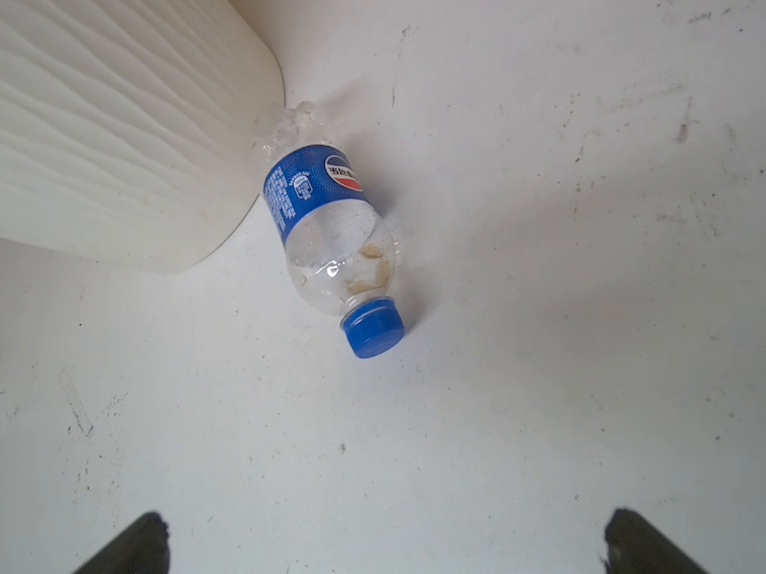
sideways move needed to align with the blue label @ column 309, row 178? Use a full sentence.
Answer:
Taken left-right from the claw, the blue label @ column 309, row 178 is located 4.3 centimetres to the left.
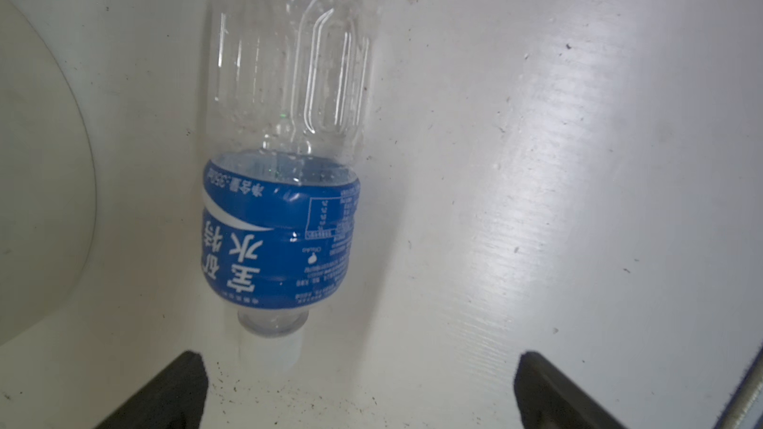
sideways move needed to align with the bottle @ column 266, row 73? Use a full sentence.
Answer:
Taken left-right from the claw, the bottle @ column 266, row 73 is located 4.7 centimetres to the left.
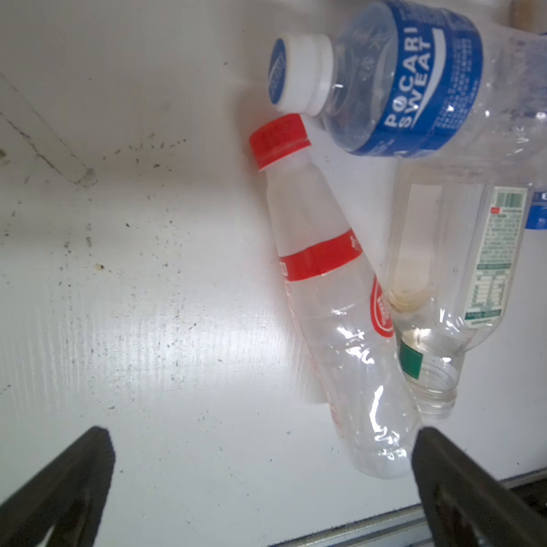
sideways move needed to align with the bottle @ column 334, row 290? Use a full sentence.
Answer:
Taken left-right from the claw, the bottle @ column 334, row 290 is located 3.6 centimetres to the right.
